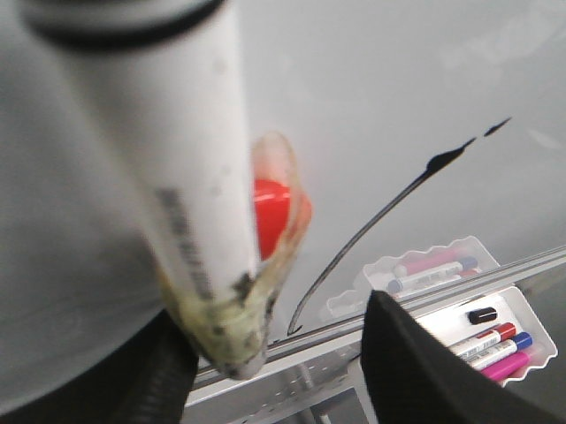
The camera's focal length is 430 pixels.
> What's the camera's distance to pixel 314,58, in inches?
Its depth is about 2.8in.
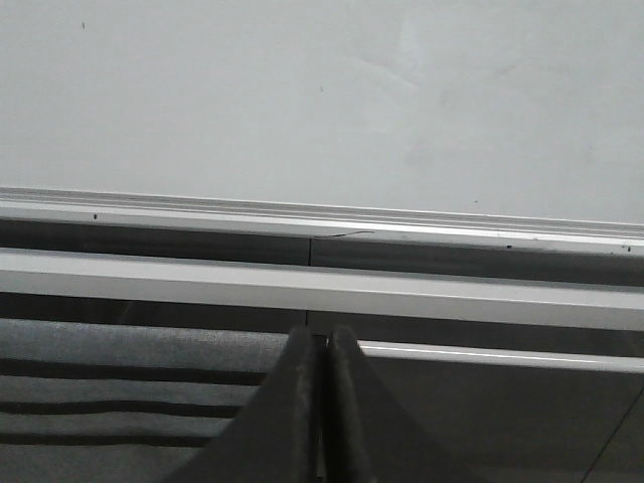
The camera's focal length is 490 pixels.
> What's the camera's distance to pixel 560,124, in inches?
Its depth is about 10.0in.
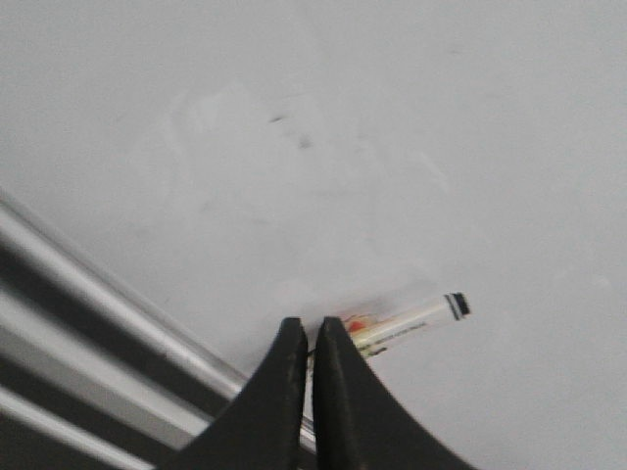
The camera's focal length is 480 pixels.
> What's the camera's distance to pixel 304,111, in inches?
Its depth is about 8.0in.
